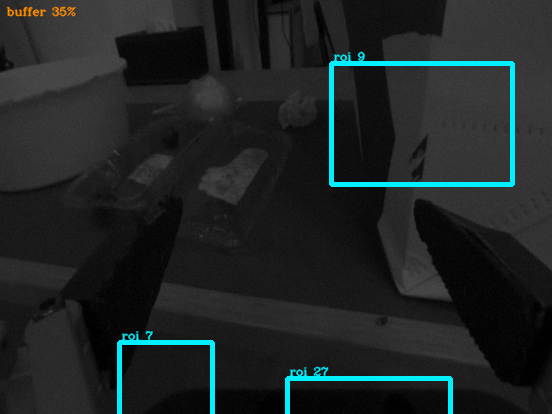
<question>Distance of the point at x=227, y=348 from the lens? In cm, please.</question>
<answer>21.6 cm</answer>
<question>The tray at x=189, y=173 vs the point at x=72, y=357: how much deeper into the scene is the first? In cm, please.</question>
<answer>28.4 cm</answer>
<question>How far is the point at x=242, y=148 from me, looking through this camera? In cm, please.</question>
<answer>39.2 cm</answer>
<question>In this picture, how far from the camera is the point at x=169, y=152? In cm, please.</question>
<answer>41.9 cm</answer>
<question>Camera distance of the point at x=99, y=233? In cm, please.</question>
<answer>29.2 cm</answer>
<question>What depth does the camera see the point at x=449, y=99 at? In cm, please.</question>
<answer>15.6 cm</answer>
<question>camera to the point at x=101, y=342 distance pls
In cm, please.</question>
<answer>7.3 cm</answer>
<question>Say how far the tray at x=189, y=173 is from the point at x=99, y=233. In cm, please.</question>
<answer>10.9 cm</answer>
